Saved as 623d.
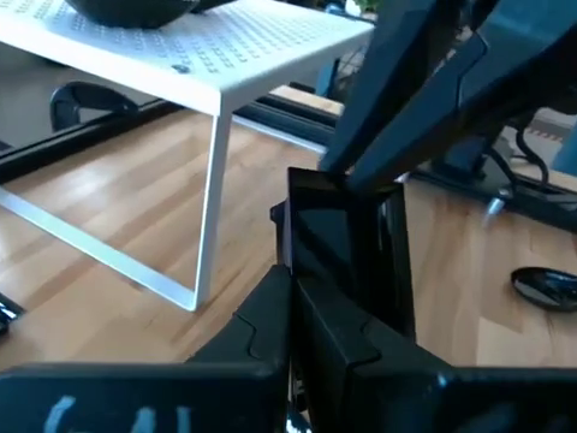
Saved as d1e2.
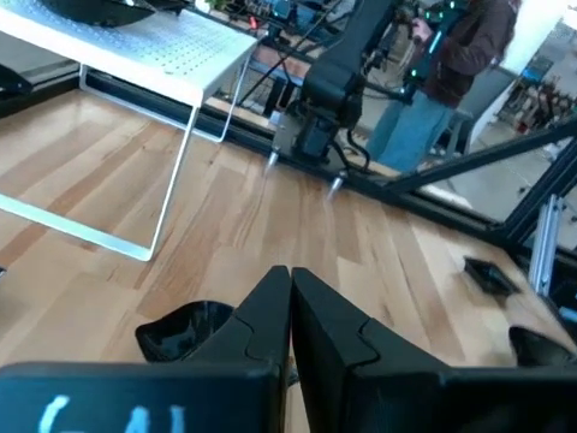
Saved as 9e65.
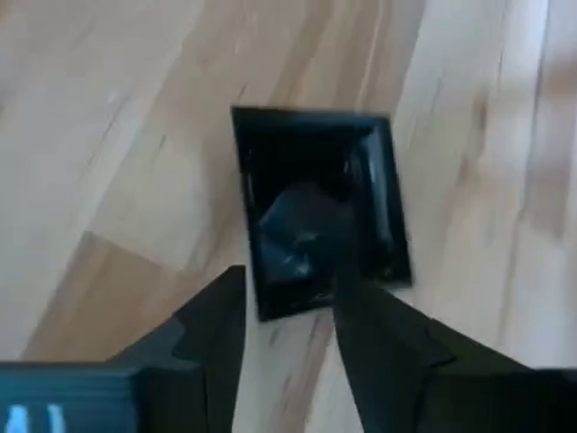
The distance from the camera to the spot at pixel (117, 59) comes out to 0.104 metres.
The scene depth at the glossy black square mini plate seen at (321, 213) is 0.130 metres.
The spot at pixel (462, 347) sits 0.066 metres from the camera.
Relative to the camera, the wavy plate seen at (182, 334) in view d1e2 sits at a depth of 0.256 metres.
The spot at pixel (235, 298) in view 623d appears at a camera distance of 0.279 metres.
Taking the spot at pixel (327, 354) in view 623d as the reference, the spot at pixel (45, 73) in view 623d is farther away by 2.800 metres.
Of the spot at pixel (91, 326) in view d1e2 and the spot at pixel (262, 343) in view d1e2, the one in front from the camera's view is the spot at pixel (262, 343) in view d1e2.
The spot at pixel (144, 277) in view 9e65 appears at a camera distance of 0.100 metres.
